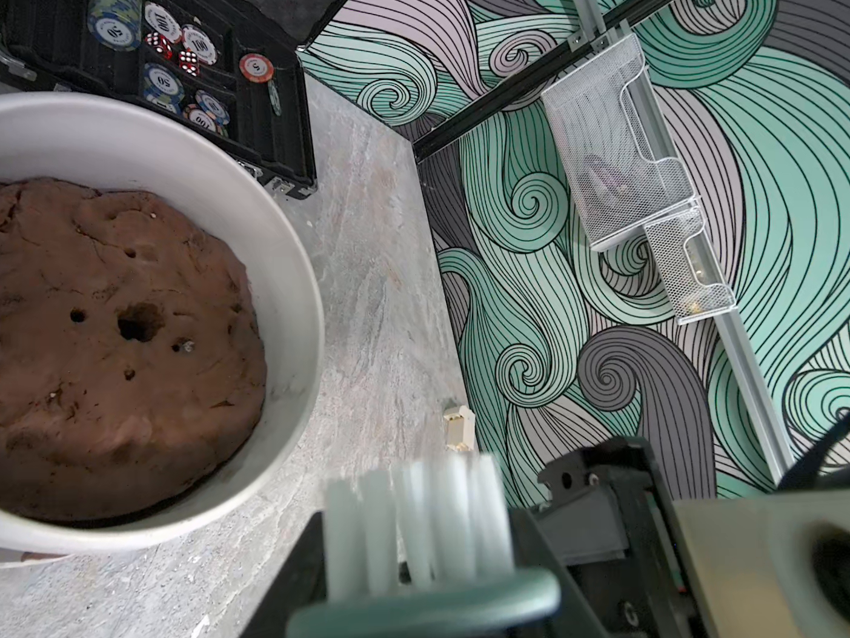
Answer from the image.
Relative to my fingertips, how far to the side is the brown mound at 52,344? Report lengths in centimeters. Format: JSON Use signs: + is right. -> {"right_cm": -18.5}
How far must you still advance to be level with the brown mound at 52,344? Report lengths in centimeters. Format: JSON -> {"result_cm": 11.1}
